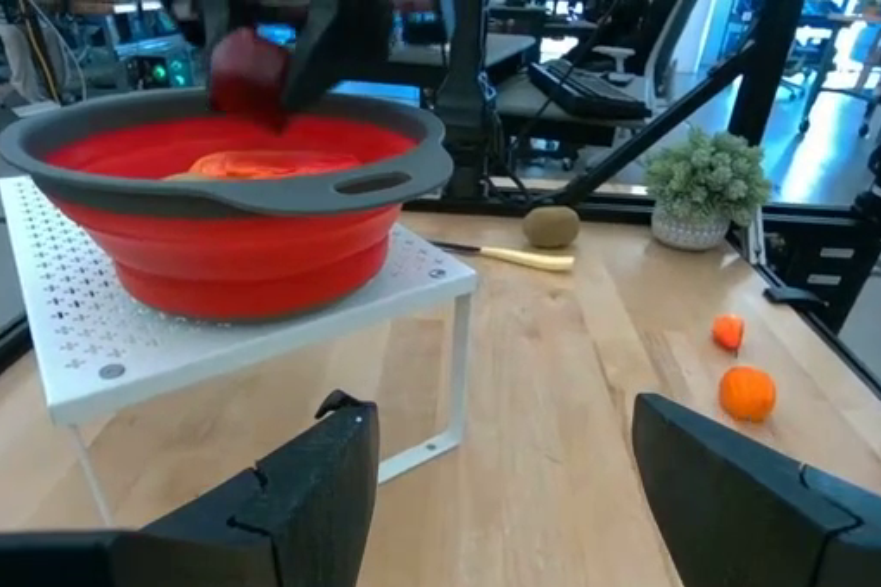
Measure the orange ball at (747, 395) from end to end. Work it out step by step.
True span ~ 4.2 cm
Edge pixels: (747, 366), (747, 420)
Apparent span = 420 - 366 = 54 px
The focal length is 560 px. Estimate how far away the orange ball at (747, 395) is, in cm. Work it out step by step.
Distance = focal length * true span / apparent span = 560 * 4.2 / 54 = 43.6 cm
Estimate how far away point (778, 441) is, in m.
0.42
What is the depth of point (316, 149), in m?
0.36
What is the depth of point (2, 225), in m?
2.68
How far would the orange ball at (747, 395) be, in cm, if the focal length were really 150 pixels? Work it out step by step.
Distance = focal length * true span / apparent span = 150 * 4.2 / 54 = 11.7 cm
